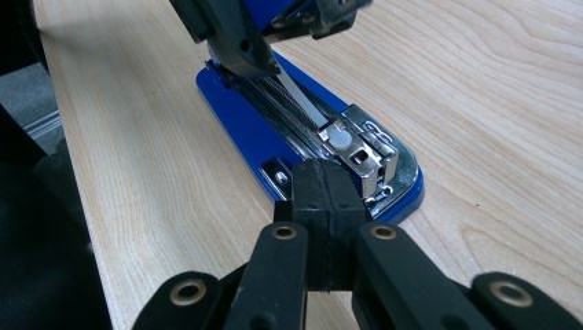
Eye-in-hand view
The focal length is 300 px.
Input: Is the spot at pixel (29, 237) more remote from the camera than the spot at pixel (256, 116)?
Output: yes
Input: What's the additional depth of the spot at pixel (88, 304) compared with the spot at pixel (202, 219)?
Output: 2.4cm
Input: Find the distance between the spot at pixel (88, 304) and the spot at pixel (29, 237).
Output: 5.7cm
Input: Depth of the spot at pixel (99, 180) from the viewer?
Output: 15.5cm
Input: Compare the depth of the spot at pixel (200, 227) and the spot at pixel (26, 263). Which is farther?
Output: the spot at pixel (26, 263)
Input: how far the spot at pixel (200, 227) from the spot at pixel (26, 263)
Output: 10.8cm
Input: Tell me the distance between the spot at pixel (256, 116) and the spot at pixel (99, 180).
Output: 9.0cm
